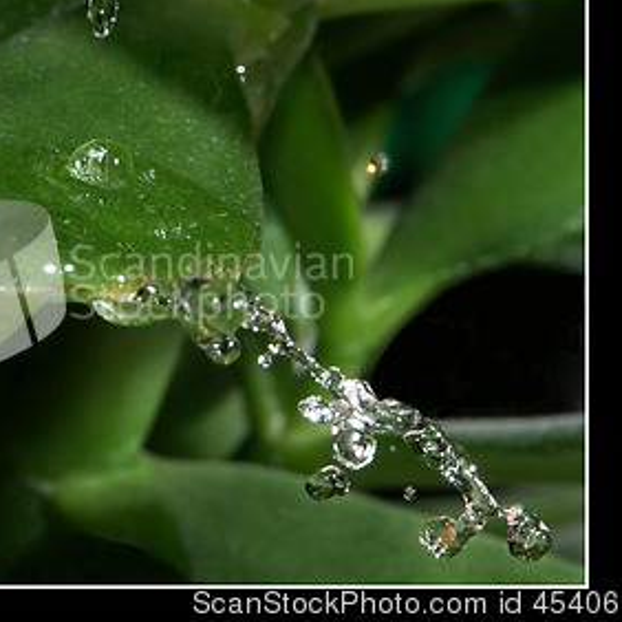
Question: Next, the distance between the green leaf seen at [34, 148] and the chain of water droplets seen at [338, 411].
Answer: About 3.2 cm

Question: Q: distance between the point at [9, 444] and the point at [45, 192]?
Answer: About 4.3 cm

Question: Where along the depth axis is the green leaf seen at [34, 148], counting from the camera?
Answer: About 13.7 cm

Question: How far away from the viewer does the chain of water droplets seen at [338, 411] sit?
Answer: About 15.3 cm

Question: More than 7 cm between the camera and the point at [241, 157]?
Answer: Yes

